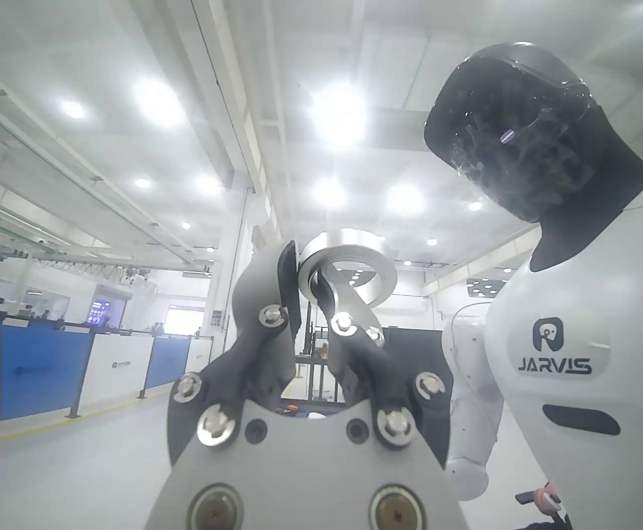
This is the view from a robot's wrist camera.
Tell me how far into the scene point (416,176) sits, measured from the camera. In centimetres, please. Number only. 569
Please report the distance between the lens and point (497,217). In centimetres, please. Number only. 642
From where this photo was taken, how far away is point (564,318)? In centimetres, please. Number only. 20
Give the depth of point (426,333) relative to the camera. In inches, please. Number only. 177
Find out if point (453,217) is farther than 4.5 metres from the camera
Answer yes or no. Yes.
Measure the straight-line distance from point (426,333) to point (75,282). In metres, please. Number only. 8.15
